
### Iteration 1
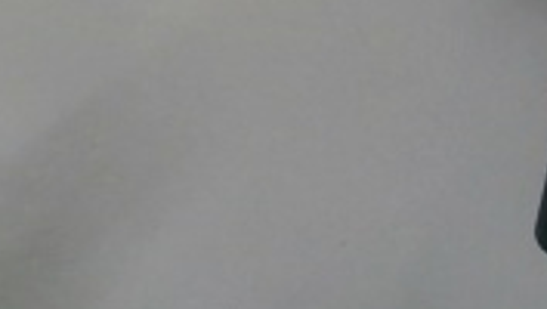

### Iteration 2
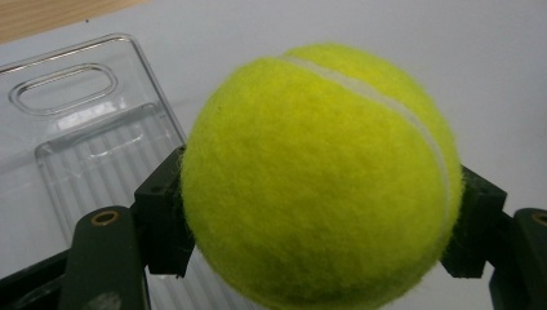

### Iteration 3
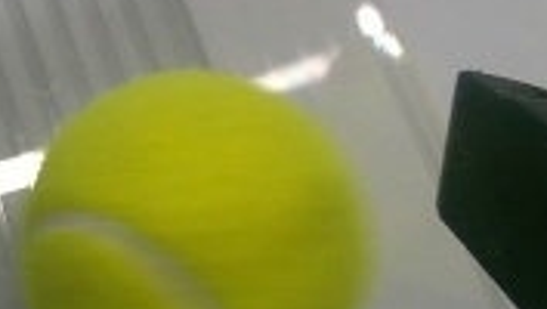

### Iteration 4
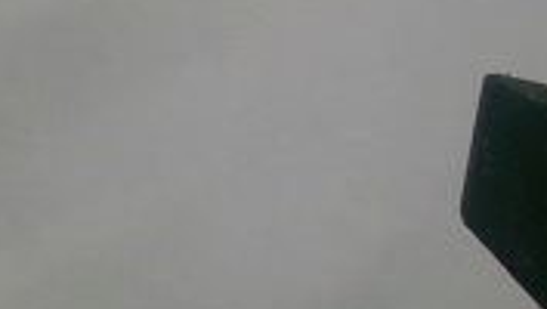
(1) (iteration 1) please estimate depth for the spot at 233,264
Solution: 7.0 inches
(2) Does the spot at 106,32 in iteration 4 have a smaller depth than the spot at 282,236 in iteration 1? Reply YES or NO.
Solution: NO
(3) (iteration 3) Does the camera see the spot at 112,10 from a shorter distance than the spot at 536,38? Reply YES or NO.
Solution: YES
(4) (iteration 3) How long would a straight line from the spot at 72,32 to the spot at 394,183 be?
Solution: 4.0 inches
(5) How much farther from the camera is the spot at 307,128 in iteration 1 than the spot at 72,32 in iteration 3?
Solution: 1.2 inches
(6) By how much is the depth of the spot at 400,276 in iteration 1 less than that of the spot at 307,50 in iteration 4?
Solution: 1.9 inches
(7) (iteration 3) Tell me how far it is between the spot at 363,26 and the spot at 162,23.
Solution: 2.5 inches
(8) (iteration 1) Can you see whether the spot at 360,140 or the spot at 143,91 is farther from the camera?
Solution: the spot at 360,140
